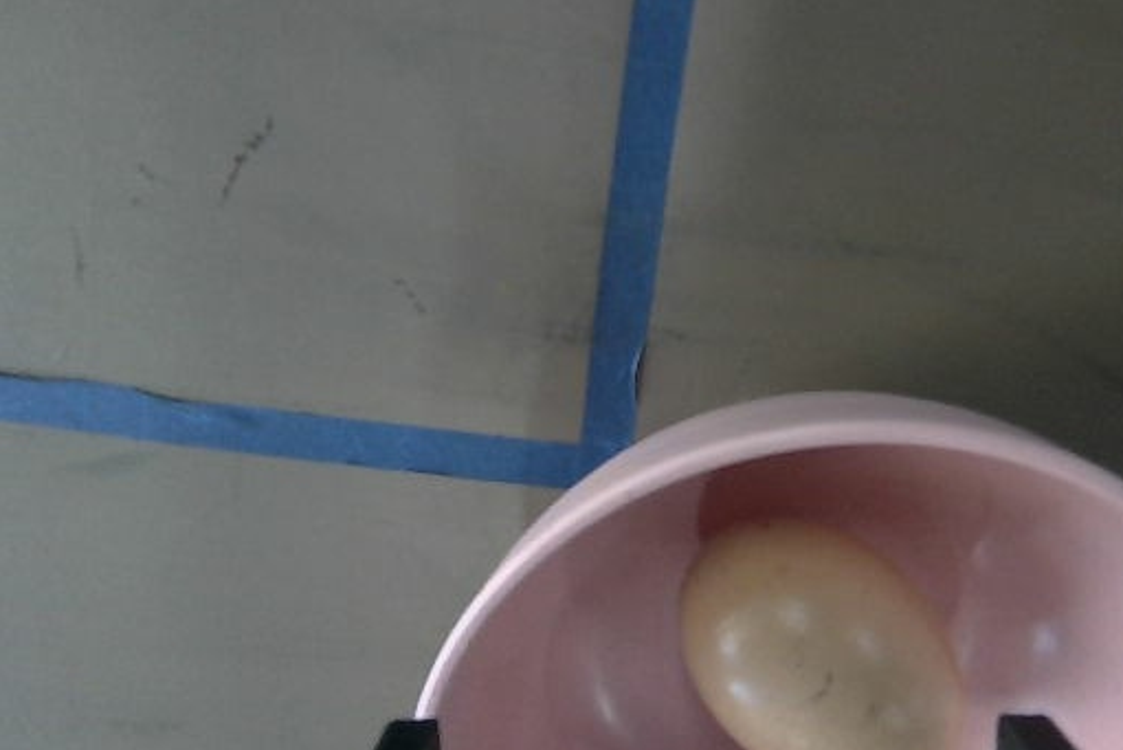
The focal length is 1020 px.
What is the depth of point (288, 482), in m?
0.20
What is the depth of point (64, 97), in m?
0.17
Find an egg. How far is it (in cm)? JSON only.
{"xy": [816, 656], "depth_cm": 18.7}
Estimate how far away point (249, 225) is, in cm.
18.3
